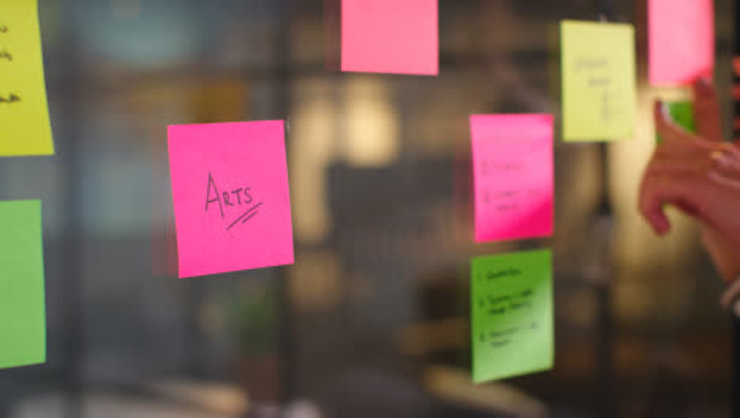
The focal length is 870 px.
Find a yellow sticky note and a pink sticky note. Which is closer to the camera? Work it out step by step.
Yellow sticky note: at (598, 81), depth: about 55.0 cm
Pink sticky note: at (230, 197), depth: about 45.3 cm
Compare the depths: 45.3 < 55.0
Closer: pink sticky note
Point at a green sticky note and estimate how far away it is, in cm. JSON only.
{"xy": [511, 314], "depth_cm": 53.9}
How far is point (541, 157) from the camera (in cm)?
54.2
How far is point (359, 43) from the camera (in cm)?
47.8
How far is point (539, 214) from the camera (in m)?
0.541
